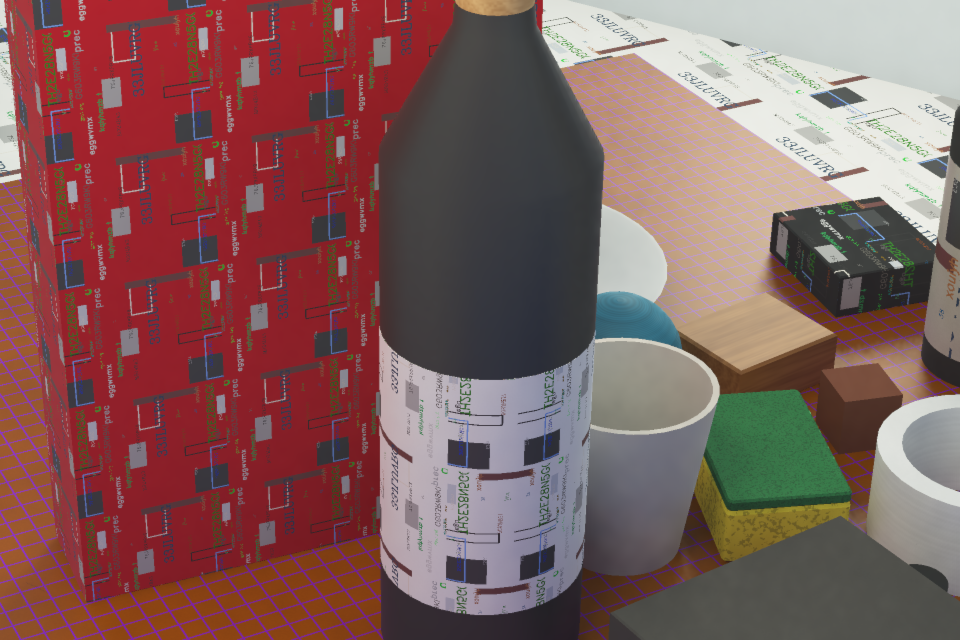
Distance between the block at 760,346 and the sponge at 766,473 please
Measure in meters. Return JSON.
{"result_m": 0.127}
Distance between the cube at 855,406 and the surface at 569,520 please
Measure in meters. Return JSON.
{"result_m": 0.230}
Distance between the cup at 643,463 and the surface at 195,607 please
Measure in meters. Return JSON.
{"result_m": 0.210}
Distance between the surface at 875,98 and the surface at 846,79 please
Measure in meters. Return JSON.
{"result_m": 0.088}
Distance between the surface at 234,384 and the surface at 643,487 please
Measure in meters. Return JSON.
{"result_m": 0.186}
